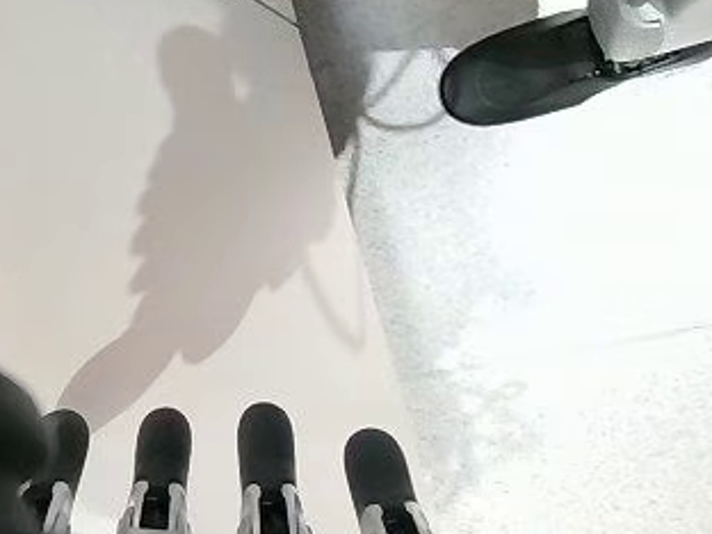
Give me the depth of the point at x=185, y=361. Tell me briefly.
About 29.7 cm.
10 cm — is the point at x=14, y=74 closer than that to the camera? True or false?
False
What's the 3D distance the point at x=185, y=361 to the point at x=14, y=74? Tell me briefly.
Straight line: 13.5 cm.
How much is the distance from the point at x=46, y=233 to the point at x=268, y=3? Tell me briefly.
About 31.4 cm apart.
I need to know which of the point at x=220, y=124 and the point at x=268, y=3 is farther from the camera. Tell me briefly.
The point at x=268, y=3 is the more distant one.
Report the depth value at the point at x=183, y=341. Tell me briefly.
It's roughly 29.8 cm from the lens.
